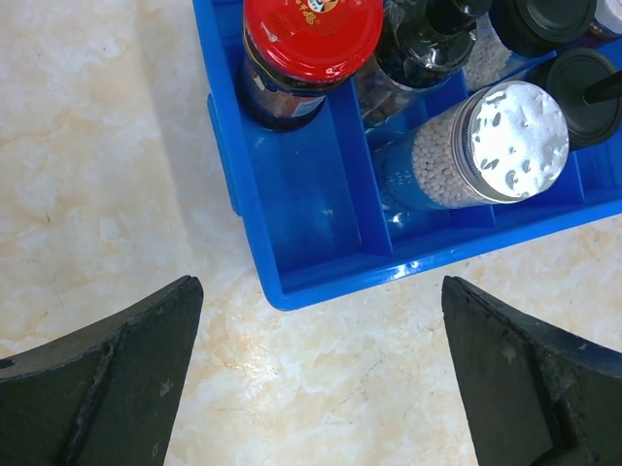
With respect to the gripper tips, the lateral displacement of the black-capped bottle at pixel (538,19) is 13.2 centimeters to the right.
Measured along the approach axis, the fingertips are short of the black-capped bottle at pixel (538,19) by 17.9 centimeters.
